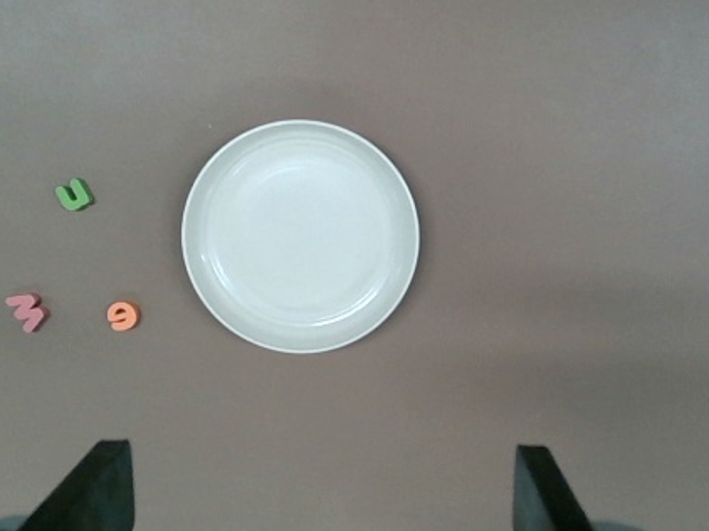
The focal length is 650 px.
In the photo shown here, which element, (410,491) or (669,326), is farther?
(410,491)

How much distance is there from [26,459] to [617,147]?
23.94 inches

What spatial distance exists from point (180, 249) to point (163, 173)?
0.068 metres

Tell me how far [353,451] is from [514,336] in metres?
0.182

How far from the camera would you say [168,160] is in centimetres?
56.1

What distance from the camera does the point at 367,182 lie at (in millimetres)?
549

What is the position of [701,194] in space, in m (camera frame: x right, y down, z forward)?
(0.304, -0.062, 0.555)

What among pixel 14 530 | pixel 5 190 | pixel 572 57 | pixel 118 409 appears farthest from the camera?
pixel 118 409

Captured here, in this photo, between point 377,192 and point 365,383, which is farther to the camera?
point 365,383

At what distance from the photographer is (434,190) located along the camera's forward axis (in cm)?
56.0

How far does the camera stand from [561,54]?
534 millimetres

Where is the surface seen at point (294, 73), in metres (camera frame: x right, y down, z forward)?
(-0.050, -0.163, 0.542)

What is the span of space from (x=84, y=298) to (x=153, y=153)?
14.5cm

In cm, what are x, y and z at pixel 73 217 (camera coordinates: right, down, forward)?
(-24.7, -4.3, 57.4)

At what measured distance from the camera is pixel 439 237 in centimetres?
56.9

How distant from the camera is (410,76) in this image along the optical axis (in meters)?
0.541

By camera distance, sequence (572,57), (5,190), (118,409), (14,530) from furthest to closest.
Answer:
(118,409), (5,190), (572,57), (14,530)

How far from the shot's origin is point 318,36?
53.5cm

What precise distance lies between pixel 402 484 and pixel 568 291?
0.774 ft

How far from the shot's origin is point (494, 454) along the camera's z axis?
0.609 m

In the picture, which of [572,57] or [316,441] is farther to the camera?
[316,441]

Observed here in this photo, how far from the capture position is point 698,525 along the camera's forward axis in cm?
61.9

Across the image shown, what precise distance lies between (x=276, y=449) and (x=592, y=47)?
454 mm
